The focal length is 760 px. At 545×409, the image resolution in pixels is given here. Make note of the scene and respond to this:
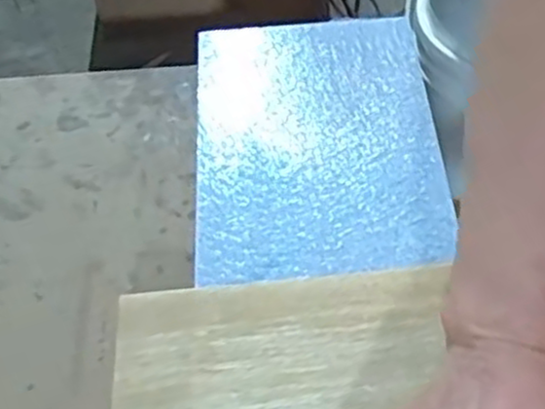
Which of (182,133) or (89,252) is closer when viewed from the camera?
(89,252)

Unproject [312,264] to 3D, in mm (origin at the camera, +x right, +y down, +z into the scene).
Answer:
(29, 43, 551)

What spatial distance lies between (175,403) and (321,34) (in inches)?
14.04

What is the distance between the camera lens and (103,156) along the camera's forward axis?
0.684 metres

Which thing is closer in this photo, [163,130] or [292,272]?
[292,272]

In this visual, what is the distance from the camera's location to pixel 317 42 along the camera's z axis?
68.4 centimetres

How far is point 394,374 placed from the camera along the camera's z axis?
493 millimetres

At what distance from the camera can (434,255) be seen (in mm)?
547

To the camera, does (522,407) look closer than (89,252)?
Yes

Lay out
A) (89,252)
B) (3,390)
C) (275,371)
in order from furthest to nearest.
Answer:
(89,252), (3,390), (275,371)

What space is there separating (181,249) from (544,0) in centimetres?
34.5

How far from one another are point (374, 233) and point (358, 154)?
0.247ft

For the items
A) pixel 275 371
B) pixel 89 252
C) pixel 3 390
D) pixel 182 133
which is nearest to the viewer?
pixel 275 371

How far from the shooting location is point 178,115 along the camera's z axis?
70.9cm

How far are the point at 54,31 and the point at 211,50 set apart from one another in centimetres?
133.0

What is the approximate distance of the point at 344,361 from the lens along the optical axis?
50.5 centimetres

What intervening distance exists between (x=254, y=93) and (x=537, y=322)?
337 mm

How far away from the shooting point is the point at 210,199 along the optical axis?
579 millimetres

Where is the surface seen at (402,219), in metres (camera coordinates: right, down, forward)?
(0.098, 0.011, 0.570)

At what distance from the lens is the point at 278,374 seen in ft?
1.659

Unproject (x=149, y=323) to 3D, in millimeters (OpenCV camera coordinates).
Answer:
(-84, 81, 531)

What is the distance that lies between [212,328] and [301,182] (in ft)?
0.448

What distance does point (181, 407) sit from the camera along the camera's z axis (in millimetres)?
497
